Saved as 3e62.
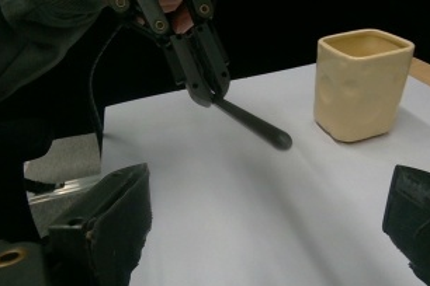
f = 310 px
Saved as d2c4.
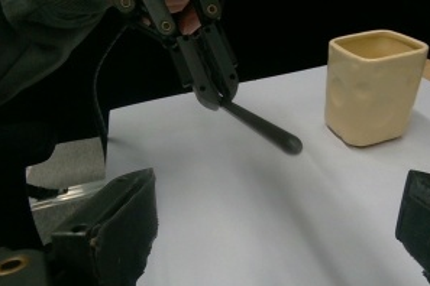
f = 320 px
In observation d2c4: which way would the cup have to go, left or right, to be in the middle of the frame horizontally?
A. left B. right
A
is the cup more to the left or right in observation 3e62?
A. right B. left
A
